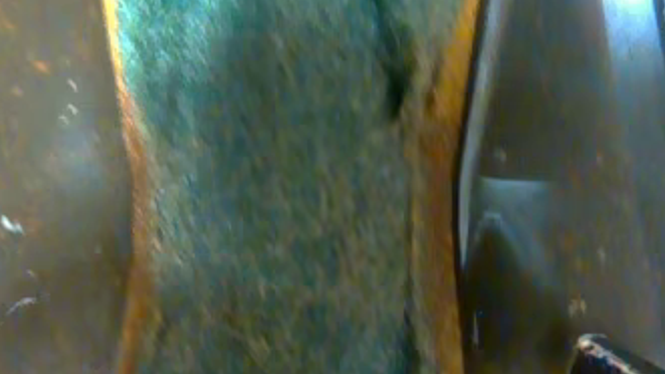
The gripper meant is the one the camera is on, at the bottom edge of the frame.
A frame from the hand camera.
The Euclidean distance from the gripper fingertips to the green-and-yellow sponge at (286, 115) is 1.6 inches.
